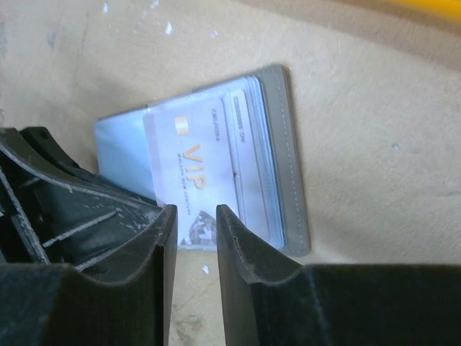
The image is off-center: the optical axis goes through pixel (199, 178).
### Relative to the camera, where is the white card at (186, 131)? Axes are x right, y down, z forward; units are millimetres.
(-8, -28, 190)

